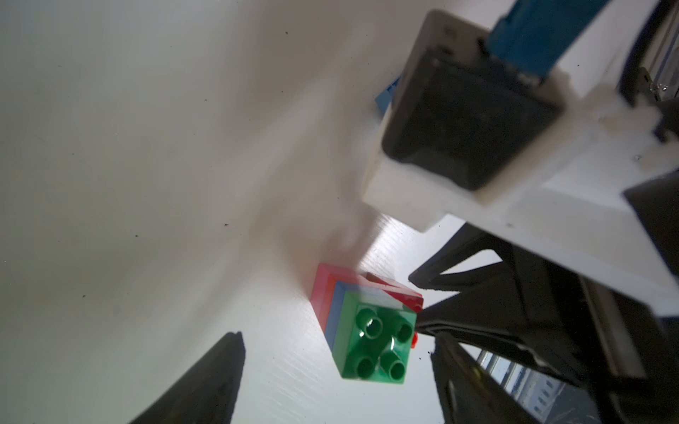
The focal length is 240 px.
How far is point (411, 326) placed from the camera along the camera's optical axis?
0.423ft

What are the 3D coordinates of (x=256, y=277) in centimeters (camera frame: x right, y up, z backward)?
(-6.2, -4.7, -17.9)

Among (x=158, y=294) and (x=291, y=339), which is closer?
(x=158, y=294)

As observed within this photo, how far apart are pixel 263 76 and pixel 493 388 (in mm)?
207

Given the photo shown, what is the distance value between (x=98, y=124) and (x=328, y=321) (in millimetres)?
187

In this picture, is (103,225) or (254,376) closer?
(103,225)

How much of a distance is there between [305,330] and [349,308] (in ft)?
0.262

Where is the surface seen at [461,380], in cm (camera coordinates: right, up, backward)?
(3.8, -4.9, -7.3)

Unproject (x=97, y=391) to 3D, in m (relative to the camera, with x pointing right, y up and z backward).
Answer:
(-0.153, -0.107, -0.150)

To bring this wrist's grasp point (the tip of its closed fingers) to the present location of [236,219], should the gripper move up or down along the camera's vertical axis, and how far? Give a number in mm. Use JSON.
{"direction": "up", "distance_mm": 45}

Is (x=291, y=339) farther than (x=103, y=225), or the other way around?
(x=291, y=339)

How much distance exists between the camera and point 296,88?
18.7 cm

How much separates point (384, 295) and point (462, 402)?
0.076m

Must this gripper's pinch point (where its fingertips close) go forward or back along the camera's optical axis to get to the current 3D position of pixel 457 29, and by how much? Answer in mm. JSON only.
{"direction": "back", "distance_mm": 40}

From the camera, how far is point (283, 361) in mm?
187

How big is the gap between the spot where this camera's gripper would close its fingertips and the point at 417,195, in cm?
6.5

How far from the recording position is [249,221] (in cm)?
17.7

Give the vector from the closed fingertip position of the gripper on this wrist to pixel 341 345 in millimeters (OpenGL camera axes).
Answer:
(1, -19, -36)

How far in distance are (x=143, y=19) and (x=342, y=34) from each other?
0.140 meters

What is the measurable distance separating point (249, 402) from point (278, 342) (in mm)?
45

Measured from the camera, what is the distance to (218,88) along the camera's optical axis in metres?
0.170

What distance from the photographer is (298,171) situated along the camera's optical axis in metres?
0.188

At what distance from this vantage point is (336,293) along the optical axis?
151 millimetres

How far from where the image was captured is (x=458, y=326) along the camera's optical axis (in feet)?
0.416

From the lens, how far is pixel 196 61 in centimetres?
16.5
